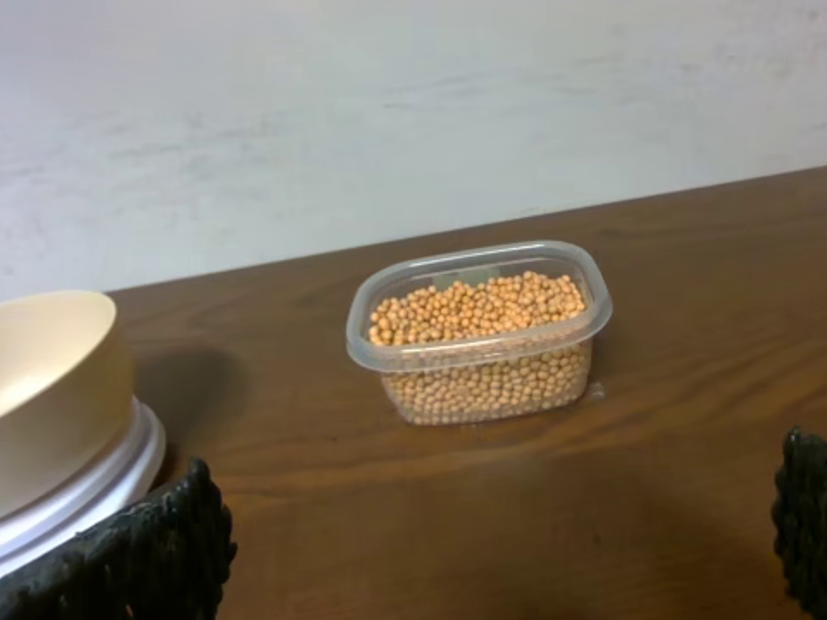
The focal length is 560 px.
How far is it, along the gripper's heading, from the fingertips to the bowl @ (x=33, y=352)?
25.1 centimetres

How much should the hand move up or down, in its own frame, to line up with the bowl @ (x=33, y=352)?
Down 11.0 centimetres

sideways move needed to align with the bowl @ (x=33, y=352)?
Left 30.5 centimetres

